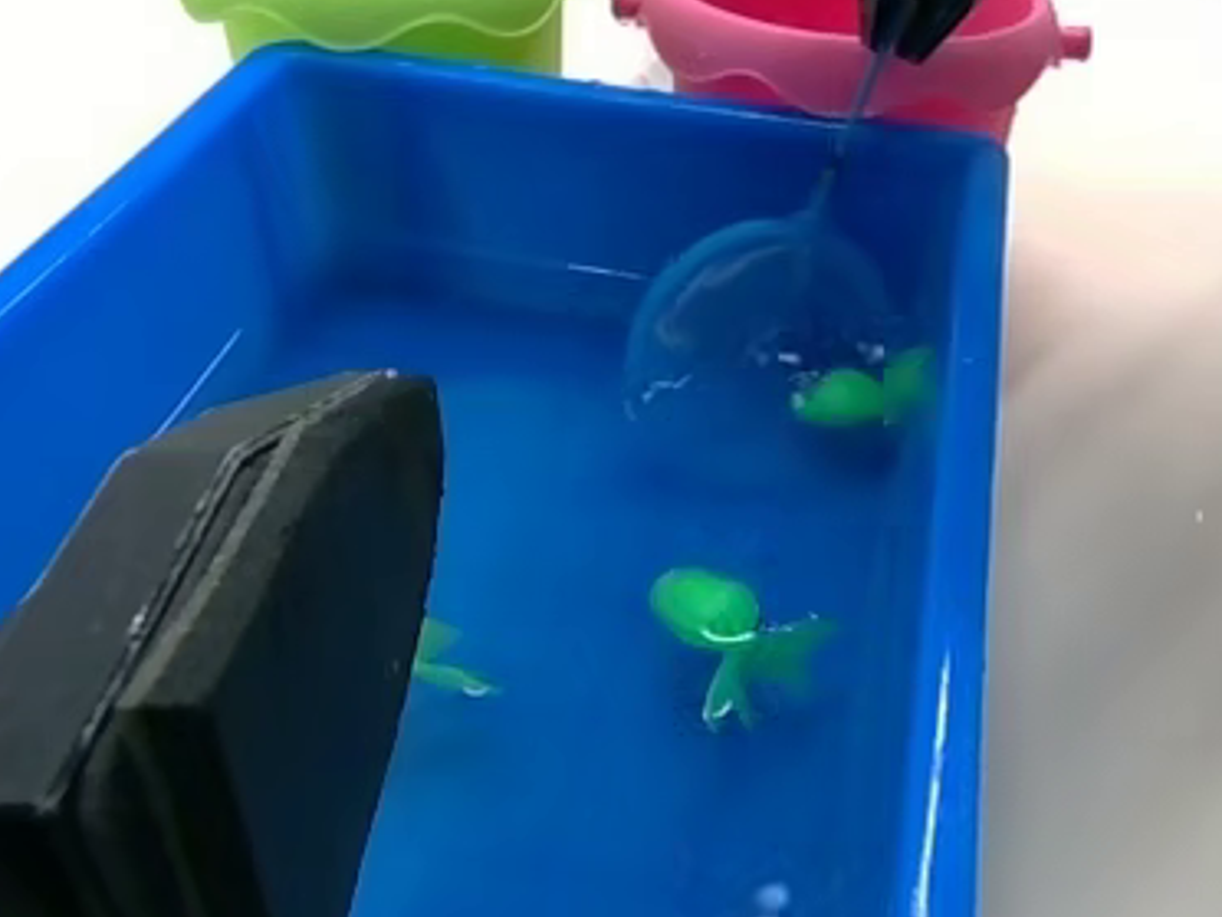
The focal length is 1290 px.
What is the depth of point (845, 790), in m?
0.234
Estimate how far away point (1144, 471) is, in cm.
33.6
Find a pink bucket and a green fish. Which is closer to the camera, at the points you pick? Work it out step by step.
Pink bucket: at (753, 47), depth: about 30.1 cm
Green fish: at (694, 603), depth: about 25.1 cm
Compare the depths: 25.1 < 30.1
Closer: green fish
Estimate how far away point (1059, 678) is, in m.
0.273
